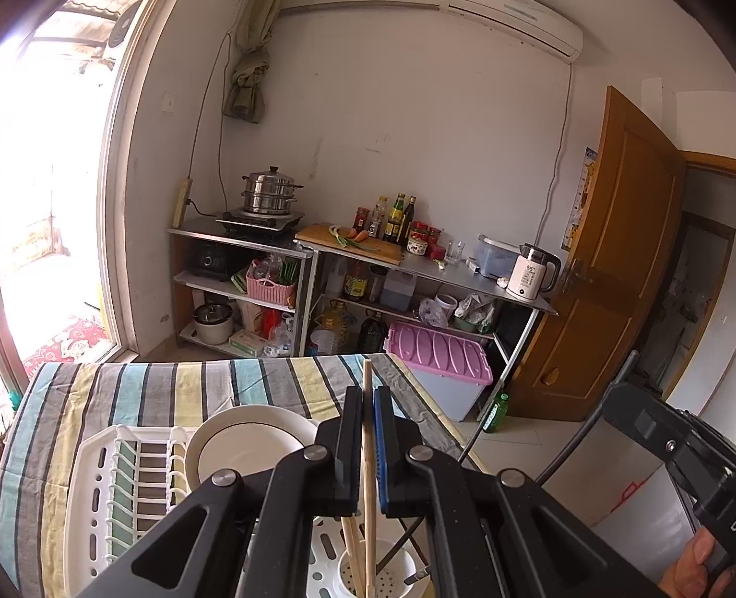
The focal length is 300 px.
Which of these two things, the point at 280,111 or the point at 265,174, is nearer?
the point at 265,174

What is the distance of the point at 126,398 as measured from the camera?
12.47 inches

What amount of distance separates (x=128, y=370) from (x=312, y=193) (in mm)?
1363

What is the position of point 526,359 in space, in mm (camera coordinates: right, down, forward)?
(831, 305, 1367)

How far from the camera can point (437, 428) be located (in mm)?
440

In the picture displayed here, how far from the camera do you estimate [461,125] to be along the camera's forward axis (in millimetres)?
1318

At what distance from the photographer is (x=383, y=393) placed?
11.1 cm

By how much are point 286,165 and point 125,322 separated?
1.167 metres

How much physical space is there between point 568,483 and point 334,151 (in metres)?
2.220

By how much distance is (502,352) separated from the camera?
4.594 feet

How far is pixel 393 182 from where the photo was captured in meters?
1.477

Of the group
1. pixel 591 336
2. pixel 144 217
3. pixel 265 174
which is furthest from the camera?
pixel 591 336

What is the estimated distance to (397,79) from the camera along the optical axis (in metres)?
1.257

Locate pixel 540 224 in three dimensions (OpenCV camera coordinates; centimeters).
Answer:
(100.1, -44.7, 146.8)

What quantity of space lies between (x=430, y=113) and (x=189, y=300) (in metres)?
1.650

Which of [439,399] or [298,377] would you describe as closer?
[298,377]

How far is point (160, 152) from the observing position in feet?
2.968

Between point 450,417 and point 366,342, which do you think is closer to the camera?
point 450,417

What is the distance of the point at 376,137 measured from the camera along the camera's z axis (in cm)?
139.7

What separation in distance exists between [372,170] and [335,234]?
0.483 m

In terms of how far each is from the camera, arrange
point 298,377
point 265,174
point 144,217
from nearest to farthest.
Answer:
point 298,377 < point 144,217 < point 265,174

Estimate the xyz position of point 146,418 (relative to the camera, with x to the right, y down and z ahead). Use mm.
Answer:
(-315, 162, 304)

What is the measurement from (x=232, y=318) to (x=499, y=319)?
148.6 centimetres
